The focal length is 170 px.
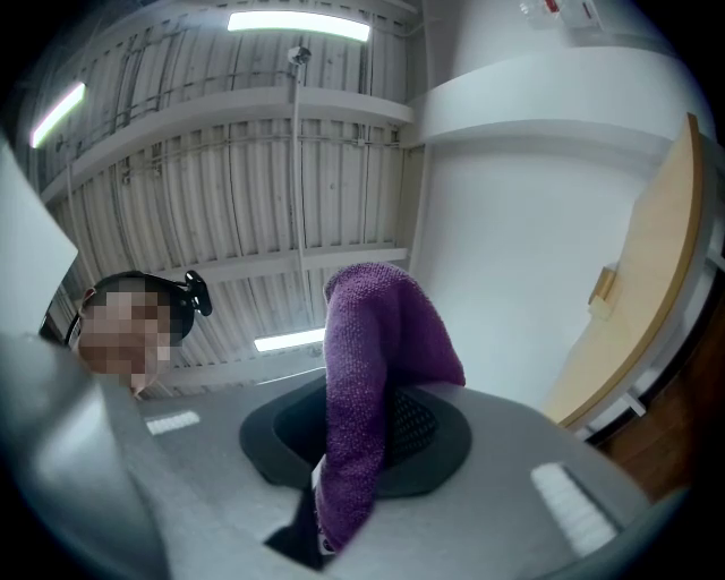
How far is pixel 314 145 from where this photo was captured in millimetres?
1359

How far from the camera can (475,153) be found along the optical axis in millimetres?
1043

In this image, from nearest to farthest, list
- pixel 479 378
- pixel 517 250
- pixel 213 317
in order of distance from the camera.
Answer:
pixel 517 250 < pixel 479 378 < pixel 213 317

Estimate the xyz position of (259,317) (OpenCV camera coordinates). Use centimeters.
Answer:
(-127.9, 44.1, 198.6)

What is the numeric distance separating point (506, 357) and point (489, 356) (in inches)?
6.76

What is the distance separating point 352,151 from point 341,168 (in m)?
0.22

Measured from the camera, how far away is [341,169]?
1562mm

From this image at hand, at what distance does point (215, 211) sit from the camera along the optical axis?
1.29 meters

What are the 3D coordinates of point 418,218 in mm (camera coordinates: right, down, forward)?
(630, -705, 1734)

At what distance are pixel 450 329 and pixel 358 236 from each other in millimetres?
1477

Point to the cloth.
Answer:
(368, 340)

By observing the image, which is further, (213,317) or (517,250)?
(213,317)

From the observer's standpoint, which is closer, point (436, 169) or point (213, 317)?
point (436, 169)

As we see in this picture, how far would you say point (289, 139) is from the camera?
4.113ft

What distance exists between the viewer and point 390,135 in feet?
4.98

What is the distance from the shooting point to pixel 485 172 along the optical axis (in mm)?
1027

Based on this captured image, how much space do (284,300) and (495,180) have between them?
7.939ft

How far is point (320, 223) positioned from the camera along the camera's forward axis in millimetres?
1755
